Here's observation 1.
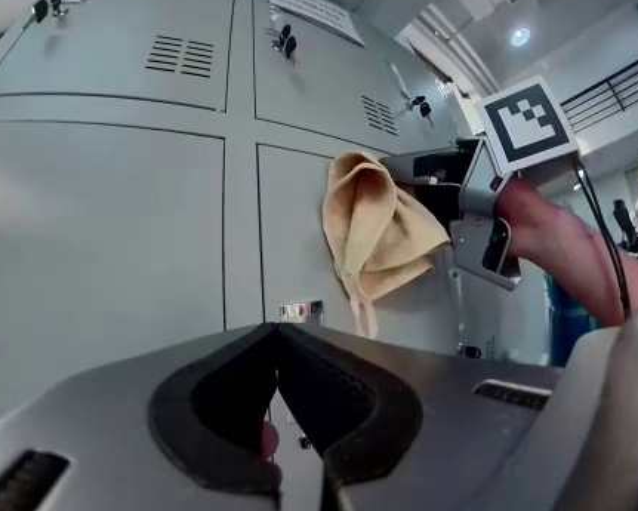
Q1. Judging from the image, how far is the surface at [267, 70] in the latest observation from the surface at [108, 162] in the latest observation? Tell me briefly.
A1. Roughly 20.3 centimeters.

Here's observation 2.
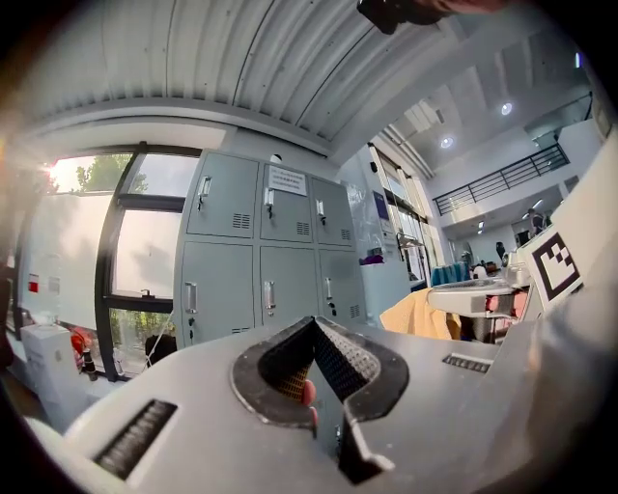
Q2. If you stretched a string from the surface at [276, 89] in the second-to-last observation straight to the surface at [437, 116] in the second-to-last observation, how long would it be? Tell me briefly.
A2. Roughly 45.4 centimeters.

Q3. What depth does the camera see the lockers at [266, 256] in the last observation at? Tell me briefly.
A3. 58.5 centimeters or so.

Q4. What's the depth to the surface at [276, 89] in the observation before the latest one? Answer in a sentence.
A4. I'd estimate 20.4 centimeters.

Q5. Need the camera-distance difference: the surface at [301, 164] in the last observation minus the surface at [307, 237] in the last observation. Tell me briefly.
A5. 75.0 centimeters, approximately.

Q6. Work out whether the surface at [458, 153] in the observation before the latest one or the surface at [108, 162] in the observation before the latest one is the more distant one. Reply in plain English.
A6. Looks like the surface at [458, 153] in the observation before the latest one.

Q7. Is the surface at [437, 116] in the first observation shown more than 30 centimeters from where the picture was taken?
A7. Yep

